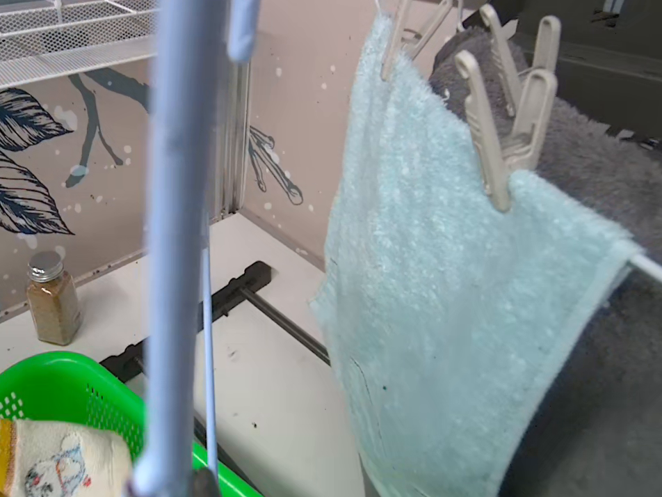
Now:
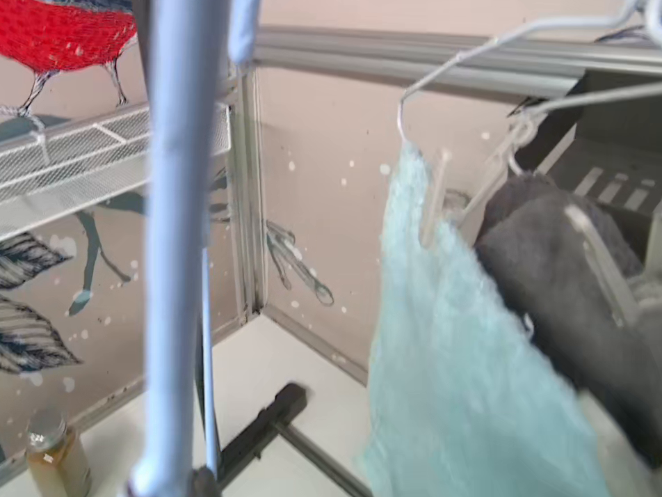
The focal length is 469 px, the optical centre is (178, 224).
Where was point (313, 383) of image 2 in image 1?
[278, 266]
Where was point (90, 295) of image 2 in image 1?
[86, 171]
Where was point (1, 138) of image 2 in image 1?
[19, 0]
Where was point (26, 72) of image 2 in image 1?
out of view
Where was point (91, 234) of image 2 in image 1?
[91, 112]
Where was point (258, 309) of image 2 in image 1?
[234, 211]
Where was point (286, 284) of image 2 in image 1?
[261, 187]
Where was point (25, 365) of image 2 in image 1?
[23, 226]
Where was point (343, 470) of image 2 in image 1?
[297, 326]
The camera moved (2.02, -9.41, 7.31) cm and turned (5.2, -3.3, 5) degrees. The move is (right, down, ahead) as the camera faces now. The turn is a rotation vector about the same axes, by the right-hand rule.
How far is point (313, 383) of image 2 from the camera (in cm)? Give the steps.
Match in image 1: (278, 266)
Lens distortion: small, but non-square pixels can throw off triangulation
Depth by eye ≈ 65.9 cm
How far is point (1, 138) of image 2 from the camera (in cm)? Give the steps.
Match in image 1: (19, 0)
Lens distortion: small, but non-square pixels can throw off triangulation
Depth by eye ≈ 53.7 cm
